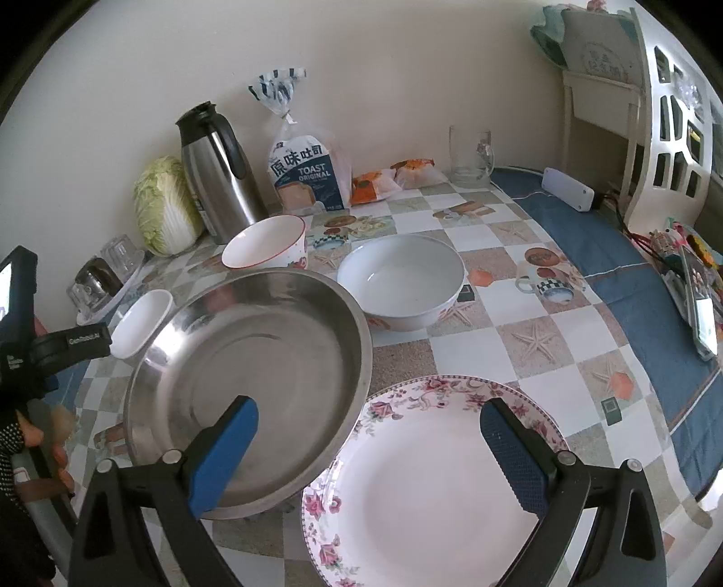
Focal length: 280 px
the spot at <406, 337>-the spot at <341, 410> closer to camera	The spot at <341, 410>.
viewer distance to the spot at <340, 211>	46.6 centimetres.
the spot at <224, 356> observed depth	24.6 centimetres.
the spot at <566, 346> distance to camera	21.7 centimetres.
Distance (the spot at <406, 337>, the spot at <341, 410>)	10.6 centimetres.
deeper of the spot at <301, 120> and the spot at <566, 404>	The spot at <301, 120>.
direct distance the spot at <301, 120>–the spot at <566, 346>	52.6 centimetres.
